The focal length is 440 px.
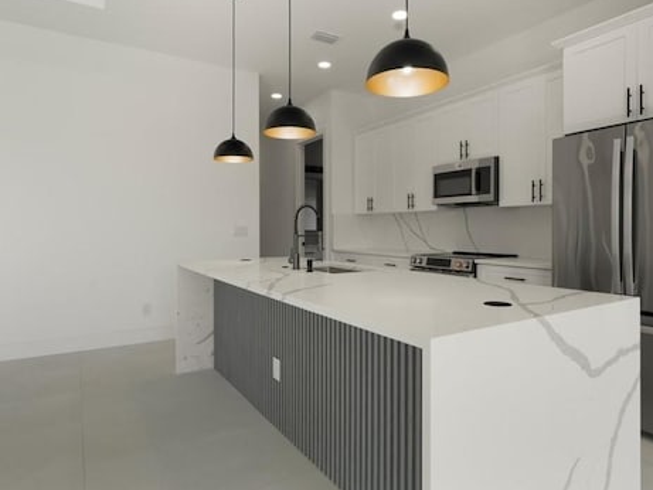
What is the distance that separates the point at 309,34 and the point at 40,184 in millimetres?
2768

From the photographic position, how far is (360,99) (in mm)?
5799

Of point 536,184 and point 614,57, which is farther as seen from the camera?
point 536,184

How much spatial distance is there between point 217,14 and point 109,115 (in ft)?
4.94

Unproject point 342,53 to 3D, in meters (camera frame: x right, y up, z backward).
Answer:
(0.16, 1.89, -4.35)

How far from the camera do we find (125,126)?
14.5 feet

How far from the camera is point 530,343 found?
1307 millimetres

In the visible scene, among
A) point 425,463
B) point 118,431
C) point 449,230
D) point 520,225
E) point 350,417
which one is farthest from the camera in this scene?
point 449,230

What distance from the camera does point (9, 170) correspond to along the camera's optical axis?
3.93m

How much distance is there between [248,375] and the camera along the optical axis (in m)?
3.00

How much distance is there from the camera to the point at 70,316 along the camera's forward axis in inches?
165

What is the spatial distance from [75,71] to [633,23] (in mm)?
4432

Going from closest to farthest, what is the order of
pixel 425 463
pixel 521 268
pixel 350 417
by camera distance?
pixel 425 463
pixel 350 417
pixel 521 268

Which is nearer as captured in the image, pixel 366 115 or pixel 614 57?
pixel 614 57

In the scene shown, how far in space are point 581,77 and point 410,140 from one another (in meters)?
2.10

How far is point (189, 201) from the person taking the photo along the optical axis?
4763 mm

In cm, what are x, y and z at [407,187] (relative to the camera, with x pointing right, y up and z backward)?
(88, 62, -478)

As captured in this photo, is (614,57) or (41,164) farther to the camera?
(41,164)

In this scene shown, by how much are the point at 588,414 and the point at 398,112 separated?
4661 mm

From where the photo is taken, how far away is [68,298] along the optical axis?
417cm

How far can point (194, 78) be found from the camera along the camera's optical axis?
476 centimetres

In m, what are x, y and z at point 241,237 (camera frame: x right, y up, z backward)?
(-0.96, 0.09, -5.10)

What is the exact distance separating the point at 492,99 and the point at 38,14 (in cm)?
388
